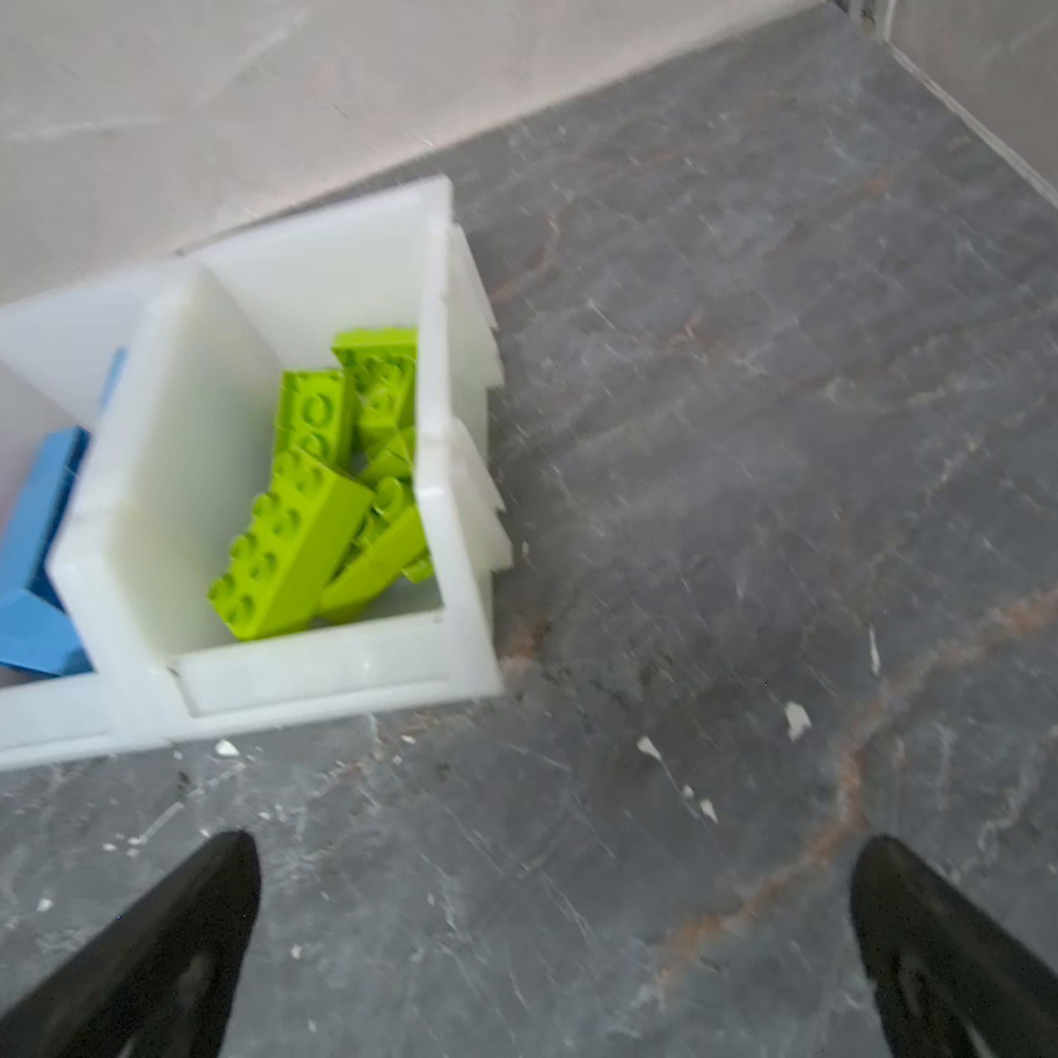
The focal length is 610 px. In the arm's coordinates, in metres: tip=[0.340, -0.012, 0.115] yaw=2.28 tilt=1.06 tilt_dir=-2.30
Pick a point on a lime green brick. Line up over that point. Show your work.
Lime green brick: at (307, 519)
Going straight down, the gripper lands at: (632, 895)
Gap right in the image ≈ -0.096 m
Gap up in the image ≈ 0.103 m
Image right, in the arm's axes = (cos(yaw), sin(yaw)) = (cos(2.28), sin(2.28)) = (-0.651, 0.759)
Image up, in the arm's axes = (-sin(yaw), cos(yaw)) = (-0.759, -0.651)
Move = gap right × image right + gap up × image up = -0.096 × (-0.651, 0.759) + 0.103 × (-0.759, -0.651) = (-0.016, -0.140) m
New position = tip + move = (0.340, -0.012) + (-0.016, -0.140) = (0.324, -0.152) m
Length of the move = √((-0.016)² + (-0.140)²) = 0.141 m
Lined up before the move (within 0.02 m)? 0.141 ≥ 0.02, so no
